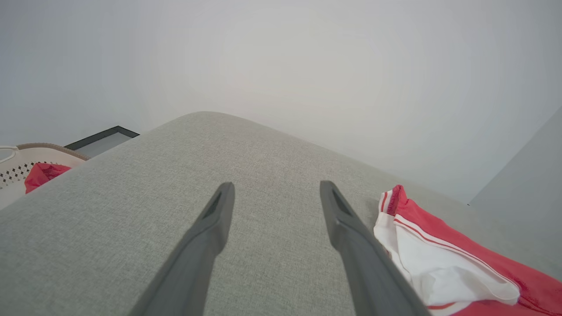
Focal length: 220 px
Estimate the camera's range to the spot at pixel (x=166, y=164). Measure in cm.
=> 30.7 centimeters.
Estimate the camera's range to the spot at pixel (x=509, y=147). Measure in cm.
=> 58.9 centimeters.
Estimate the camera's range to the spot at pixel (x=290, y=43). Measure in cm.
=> 62.3 centimeters.
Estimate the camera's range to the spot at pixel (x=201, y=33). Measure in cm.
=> 67.7 centimeters.
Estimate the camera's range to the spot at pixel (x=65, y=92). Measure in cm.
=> 70.7 centimeters.
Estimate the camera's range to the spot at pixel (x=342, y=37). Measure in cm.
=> 58.0 centimeters.
